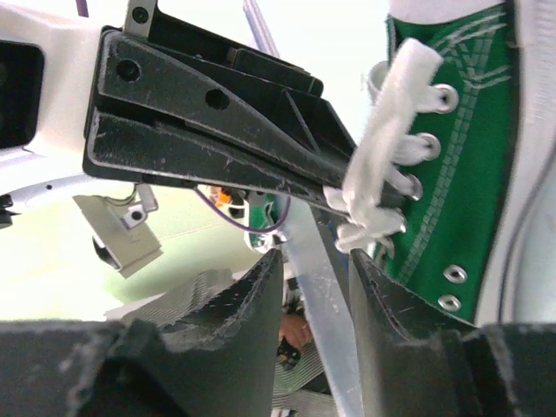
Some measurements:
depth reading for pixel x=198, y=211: 179.2cm
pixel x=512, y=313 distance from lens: 17.9cm
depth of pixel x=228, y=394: 7.4cm
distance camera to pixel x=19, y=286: 193.3cm
